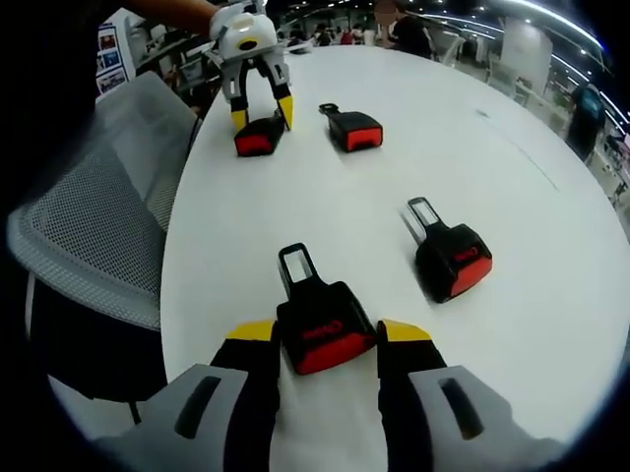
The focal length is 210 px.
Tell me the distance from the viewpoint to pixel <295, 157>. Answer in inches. That's 9.4in.
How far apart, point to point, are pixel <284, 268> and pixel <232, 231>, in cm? It's about 7.0cm.
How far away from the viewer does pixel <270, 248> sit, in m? Maybe 0.170m.
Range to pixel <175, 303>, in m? 0.144m, roughly.
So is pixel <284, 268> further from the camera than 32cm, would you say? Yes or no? No.
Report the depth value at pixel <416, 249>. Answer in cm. Close to 15.7cm.
